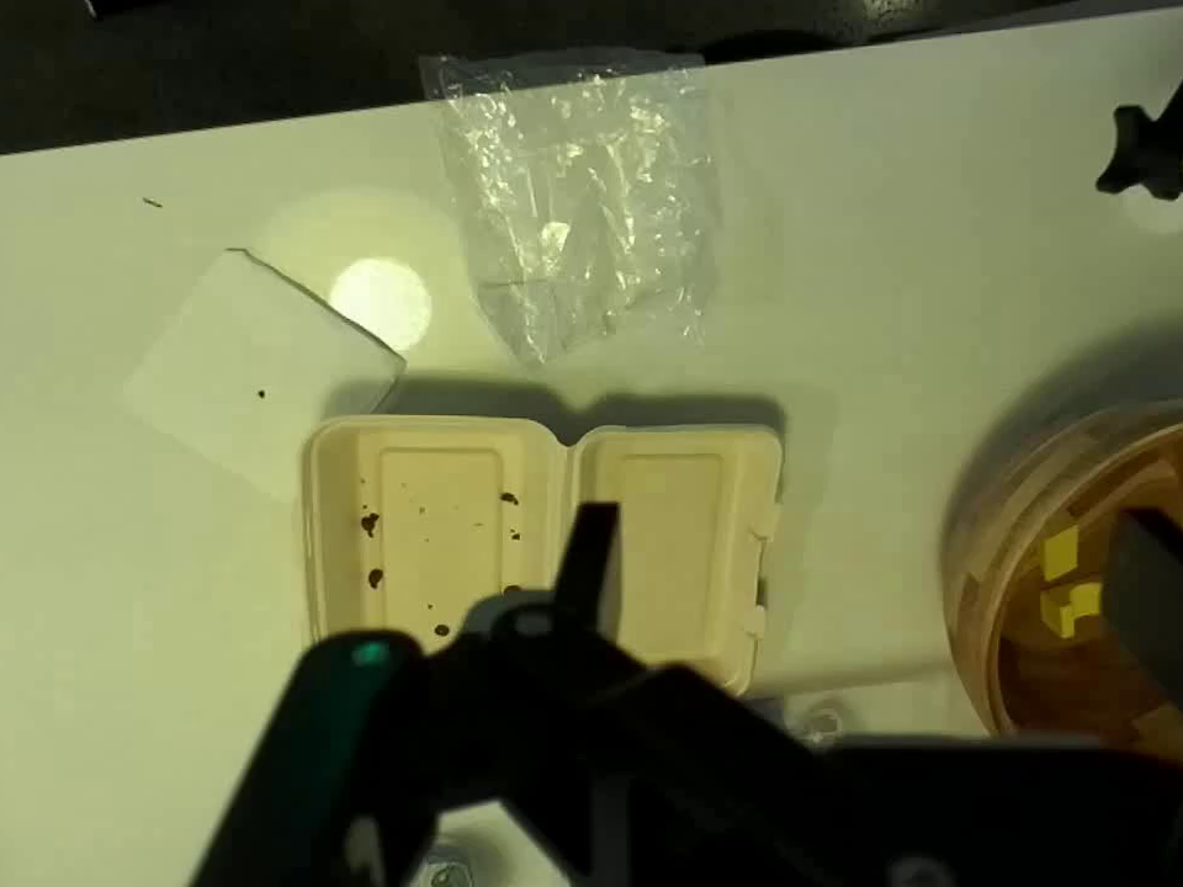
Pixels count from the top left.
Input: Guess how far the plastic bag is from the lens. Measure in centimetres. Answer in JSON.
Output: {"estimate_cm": 56.5}
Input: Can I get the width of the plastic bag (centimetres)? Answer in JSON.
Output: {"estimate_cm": 15.9}
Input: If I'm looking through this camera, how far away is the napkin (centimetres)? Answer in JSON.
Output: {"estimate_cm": 55.9}
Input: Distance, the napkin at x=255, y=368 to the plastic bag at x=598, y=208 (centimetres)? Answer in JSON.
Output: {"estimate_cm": 23.4}
